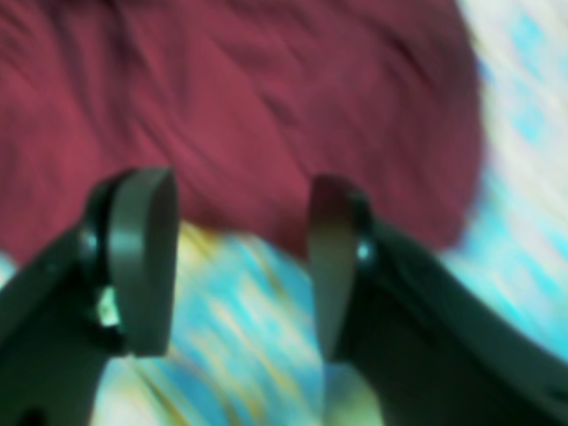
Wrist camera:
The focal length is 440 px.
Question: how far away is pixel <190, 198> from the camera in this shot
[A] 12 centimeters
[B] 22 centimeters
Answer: B

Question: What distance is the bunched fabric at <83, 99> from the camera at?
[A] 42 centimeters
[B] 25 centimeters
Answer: B

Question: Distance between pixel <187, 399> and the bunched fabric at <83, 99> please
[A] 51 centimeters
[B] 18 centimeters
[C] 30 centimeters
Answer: B

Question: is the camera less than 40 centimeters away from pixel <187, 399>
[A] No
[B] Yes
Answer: B

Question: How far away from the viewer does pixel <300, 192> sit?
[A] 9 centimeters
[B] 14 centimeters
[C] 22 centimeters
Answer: C

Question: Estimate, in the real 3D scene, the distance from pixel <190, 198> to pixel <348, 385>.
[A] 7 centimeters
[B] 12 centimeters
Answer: B

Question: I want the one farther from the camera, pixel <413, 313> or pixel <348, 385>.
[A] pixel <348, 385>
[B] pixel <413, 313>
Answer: A

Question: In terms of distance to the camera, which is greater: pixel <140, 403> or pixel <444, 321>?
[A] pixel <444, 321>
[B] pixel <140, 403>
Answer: B

